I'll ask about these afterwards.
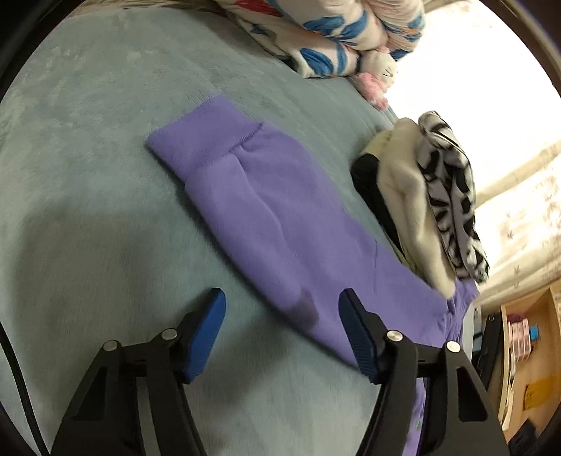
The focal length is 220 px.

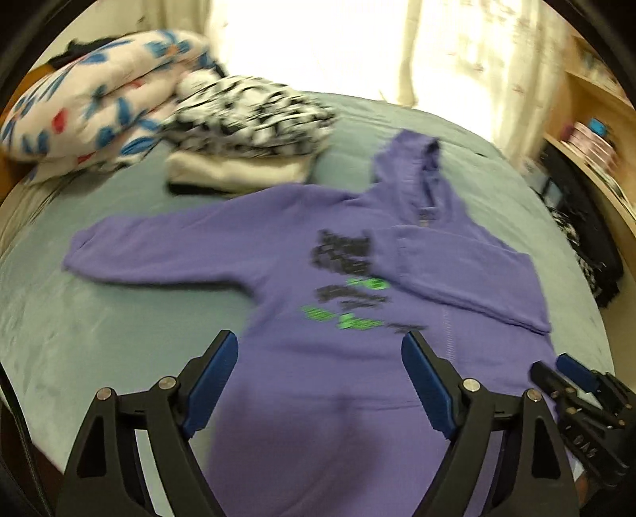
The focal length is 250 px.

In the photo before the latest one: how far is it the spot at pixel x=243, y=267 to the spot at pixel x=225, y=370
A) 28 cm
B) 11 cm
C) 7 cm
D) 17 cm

C

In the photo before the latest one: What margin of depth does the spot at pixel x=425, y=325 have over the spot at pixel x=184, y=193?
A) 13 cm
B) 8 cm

A

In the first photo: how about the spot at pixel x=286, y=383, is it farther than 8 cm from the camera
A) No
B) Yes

B

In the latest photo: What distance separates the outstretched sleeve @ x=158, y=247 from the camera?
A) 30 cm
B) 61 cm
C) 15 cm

A

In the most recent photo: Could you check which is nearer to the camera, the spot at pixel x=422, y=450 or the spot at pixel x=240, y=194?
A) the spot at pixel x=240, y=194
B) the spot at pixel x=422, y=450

B

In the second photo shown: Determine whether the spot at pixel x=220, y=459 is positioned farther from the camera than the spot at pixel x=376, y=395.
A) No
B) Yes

A

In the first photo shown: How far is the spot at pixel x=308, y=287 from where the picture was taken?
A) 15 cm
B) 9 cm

A

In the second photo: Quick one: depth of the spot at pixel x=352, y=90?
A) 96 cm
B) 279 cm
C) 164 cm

A

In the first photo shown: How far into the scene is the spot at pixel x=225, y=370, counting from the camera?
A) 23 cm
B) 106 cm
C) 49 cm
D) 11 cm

D

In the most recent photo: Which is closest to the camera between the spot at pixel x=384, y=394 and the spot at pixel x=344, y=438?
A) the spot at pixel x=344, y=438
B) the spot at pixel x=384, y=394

A

